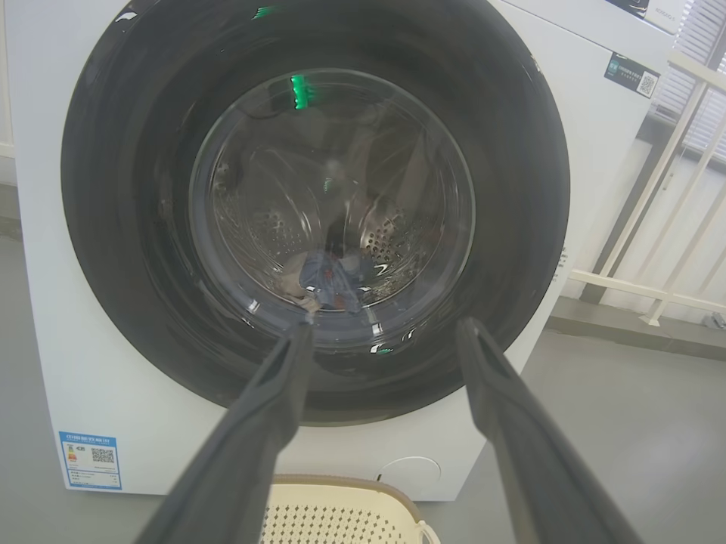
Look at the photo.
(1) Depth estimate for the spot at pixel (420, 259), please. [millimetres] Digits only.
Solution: 453
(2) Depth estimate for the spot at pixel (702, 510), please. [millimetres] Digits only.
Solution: 687
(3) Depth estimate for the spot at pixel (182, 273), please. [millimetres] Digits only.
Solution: 381
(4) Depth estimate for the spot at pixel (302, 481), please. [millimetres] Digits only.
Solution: 463
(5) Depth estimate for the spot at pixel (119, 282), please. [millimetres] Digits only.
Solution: 354
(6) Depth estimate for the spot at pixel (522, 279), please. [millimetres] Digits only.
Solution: 392
